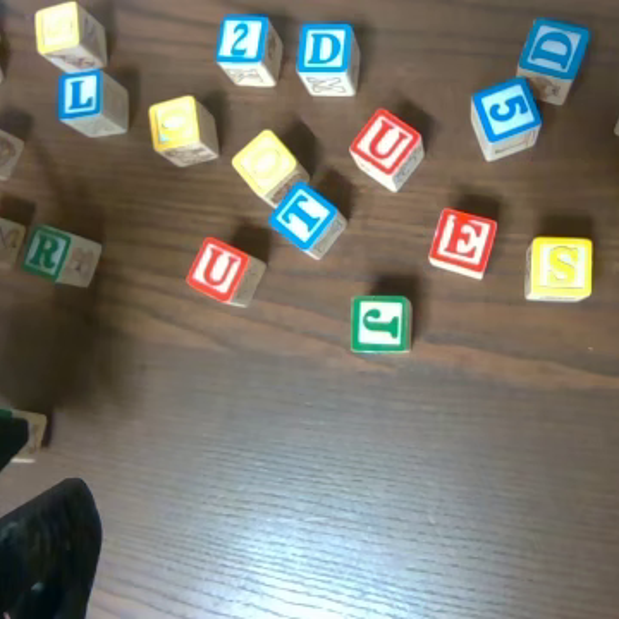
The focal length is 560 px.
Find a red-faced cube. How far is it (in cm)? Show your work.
Pixel: (461, 248)
Edge pixels: (436, 235), (490, 251)
Span in pixels = sqrt((490 - 436)^2 + (251 - 235)^2) = 56 px
Real span: about 3.0 cm
Distance = focal length * real span / span in pixels = 560 * 3.0 / 56 = 30.0 cm
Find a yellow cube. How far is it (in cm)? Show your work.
Pixel: (561, 257)
Edge pixels: (528, 269), (590, 269)
Span in pixels = 590 - 528 = 62 px
Real span: about 3.1 cm
Distance = focal length * real span / span in pixels = 560 * 3.1 / 62 = 28.0 cm
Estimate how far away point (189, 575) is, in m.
0.339
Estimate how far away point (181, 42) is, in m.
0.373
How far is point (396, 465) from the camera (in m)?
0.323
